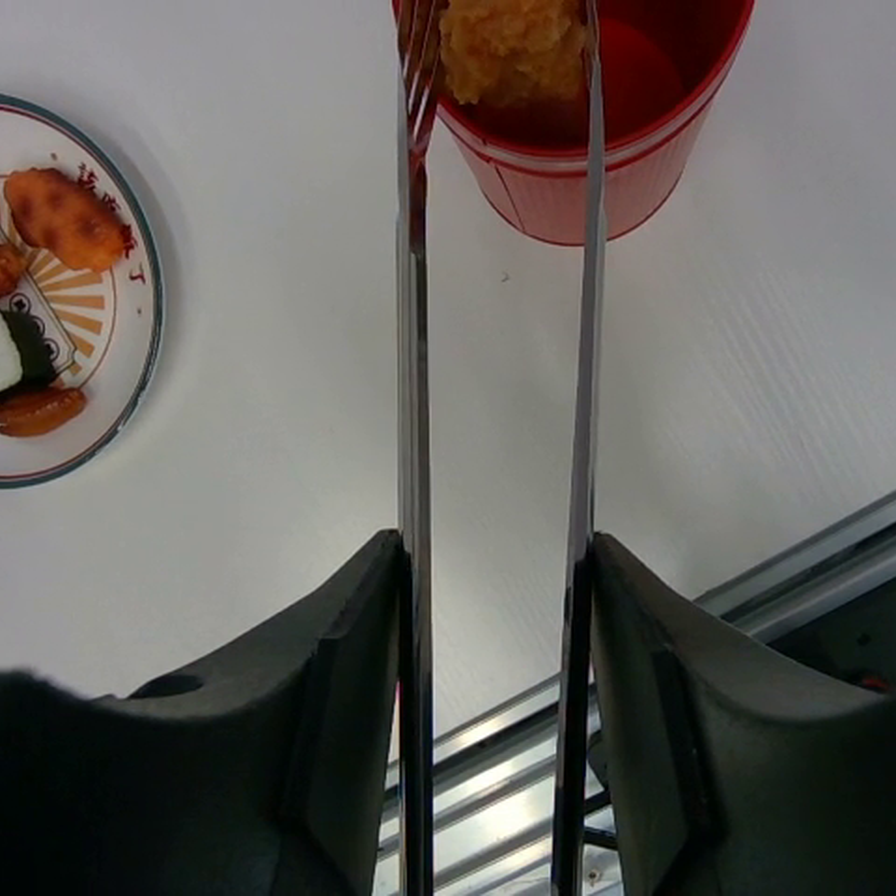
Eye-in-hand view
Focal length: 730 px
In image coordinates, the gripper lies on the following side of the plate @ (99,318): right.
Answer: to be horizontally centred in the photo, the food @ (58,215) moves right.
